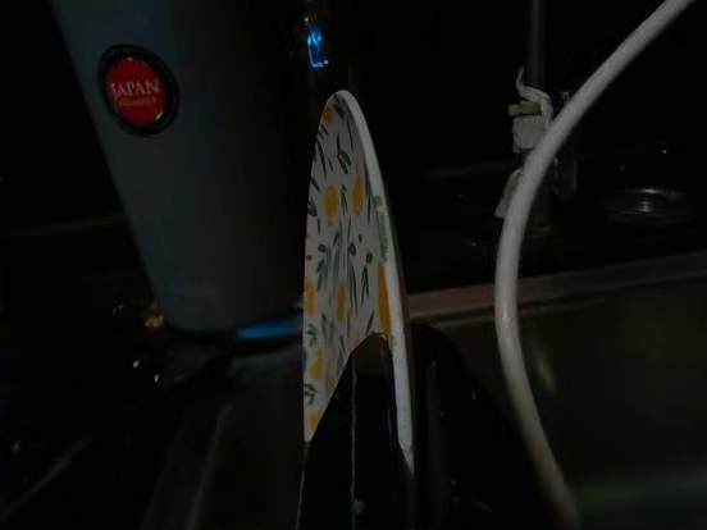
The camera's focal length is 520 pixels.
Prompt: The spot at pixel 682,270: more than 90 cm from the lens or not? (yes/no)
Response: No

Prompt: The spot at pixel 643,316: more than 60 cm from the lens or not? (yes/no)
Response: No

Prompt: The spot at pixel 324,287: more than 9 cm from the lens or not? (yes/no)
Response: Yes

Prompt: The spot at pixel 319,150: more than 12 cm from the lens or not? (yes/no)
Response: Yes

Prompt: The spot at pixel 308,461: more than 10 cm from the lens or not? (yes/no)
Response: No

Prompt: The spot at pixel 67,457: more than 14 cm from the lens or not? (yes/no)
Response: Yes

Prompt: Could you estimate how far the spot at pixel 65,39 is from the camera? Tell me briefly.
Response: The distance from the camera to the spot at pixel 65,39 is 30.3 cm.

